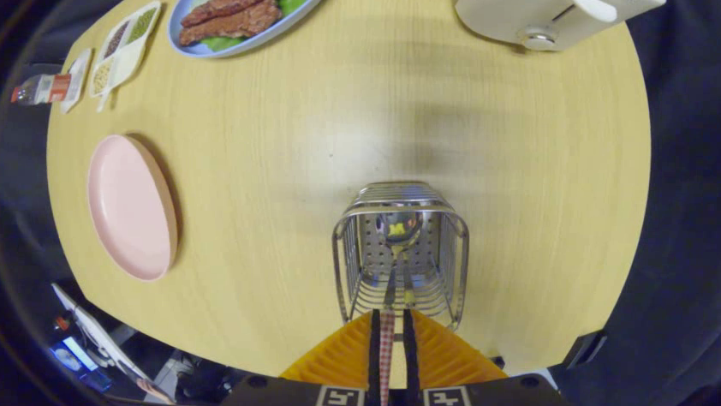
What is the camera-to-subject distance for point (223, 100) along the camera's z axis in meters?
0.24

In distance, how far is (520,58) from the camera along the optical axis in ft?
0.66

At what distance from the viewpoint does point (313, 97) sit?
0.767 feet

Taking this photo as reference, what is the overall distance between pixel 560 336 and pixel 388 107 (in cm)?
41.5

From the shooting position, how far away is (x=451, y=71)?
214 millimetres

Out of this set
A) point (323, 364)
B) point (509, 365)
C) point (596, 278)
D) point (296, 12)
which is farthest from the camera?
point (509, 365)

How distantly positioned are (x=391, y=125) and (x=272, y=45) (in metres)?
0.16

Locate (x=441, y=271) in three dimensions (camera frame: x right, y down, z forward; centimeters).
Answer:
(7.5, 7.6, 24.6)

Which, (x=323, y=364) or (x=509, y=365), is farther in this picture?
(x=509, y=365)

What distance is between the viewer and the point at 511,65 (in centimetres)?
20.4

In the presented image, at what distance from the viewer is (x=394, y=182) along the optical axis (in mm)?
242

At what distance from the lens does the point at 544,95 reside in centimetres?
20.7

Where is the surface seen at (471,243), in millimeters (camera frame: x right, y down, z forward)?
(107, 46, 251)

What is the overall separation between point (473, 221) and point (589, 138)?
0.559 feet

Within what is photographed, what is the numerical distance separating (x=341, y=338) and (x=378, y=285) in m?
0.14

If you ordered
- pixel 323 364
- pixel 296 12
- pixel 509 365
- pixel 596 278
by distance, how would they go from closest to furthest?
pixel 323 364, pixel 296 12, pixel 596 278, pixel 509 365

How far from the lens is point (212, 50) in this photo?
0.691ft

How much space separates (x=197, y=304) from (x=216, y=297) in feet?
0.17

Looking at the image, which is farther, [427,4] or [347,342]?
[427,4]

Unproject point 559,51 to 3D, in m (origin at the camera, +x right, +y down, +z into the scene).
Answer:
(0.204, -0.186, 0.189)

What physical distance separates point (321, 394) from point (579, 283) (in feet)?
1.13

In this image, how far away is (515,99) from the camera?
21.3cm

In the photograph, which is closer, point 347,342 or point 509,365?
point 347,342
